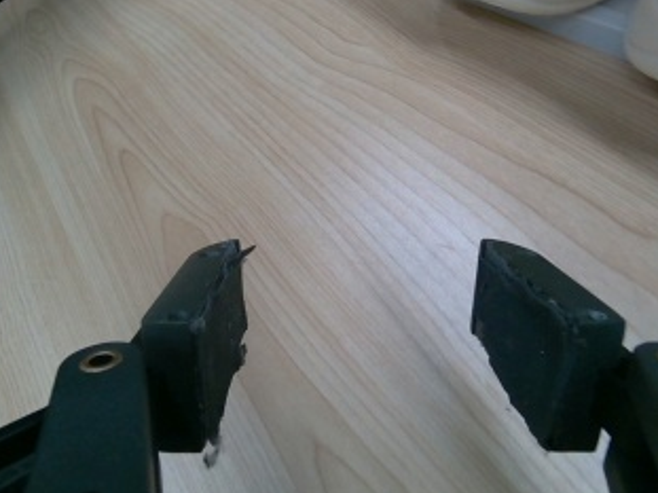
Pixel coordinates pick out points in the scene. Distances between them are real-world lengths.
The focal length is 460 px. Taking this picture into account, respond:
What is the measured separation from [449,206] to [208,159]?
0.120 metres

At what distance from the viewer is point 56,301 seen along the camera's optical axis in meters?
0.212

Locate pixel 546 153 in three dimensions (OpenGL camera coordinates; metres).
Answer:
(0.084, 0.036, -0.177)

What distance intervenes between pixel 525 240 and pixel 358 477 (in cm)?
9.8

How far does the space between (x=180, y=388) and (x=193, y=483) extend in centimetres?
10.8

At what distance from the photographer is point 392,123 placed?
0.671 feet

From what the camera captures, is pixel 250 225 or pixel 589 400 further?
pixel 250 225

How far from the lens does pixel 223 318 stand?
0.082 metres

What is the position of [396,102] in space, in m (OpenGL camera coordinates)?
(0.031, 0.066, -0.210)

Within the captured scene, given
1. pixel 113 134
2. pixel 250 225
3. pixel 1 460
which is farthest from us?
pixel 113 134

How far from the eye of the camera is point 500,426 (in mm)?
139

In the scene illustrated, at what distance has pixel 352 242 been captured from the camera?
18.3cm

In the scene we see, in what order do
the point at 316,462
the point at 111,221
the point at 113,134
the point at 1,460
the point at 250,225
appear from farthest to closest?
1. the point at 113,134
2. the point at 111,221
3. the point at 250,225
4. the point at 316,462
5. the point at 1,460

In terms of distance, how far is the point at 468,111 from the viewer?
196 millimetres

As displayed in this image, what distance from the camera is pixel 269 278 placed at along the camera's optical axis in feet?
0.609

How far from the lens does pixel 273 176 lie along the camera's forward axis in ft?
0.688

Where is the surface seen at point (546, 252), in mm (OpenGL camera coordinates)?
(75, -2, -160)

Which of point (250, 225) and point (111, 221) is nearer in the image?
point (250, 225)

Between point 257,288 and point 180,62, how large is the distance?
0.535 ft

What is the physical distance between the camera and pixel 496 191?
0.176 metres

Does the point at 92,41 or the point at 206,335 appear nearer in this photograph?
the point at 206,335

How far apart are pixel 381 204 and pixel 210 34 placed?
16.8 centimetres

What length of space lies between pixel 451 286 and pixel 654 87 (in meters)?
0.112
